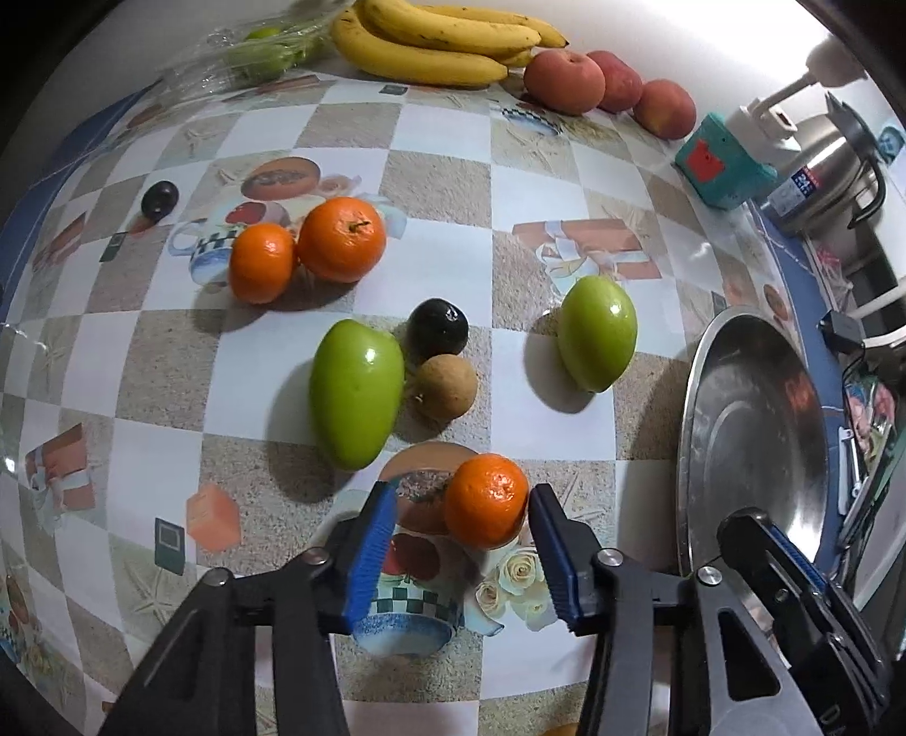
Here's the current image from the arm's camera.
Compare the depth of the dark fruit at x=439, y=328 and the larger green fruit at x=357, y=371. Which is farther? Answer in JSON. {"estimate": "dark fruit"}
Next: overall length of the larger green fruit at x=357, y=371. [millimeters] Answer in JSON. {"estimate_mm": 51}
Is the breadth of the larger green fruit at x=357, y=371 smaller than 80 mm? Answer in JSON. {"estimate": true}
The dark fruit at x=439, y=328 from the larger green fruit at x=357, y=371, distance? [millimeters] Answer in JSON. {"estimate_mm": 40}
